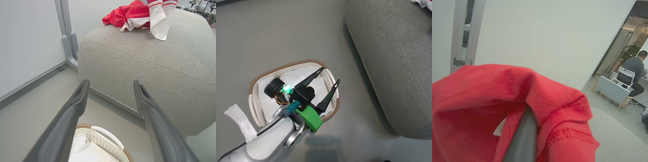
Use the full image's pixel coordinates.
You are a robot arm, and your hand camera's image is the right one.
- What is the distance between the camera and the person at (632, 67), in cm? A rough figure will do. Just the number.
= 213
- How far does the camera sit from the spot at pixel (611, 110), in cm? A rough figure will do. Just the number.
= 186
- Find the distance between the spot at pixel (634, 92) and the camera. (in cm) A rough figure will do. Just the number.
= 207
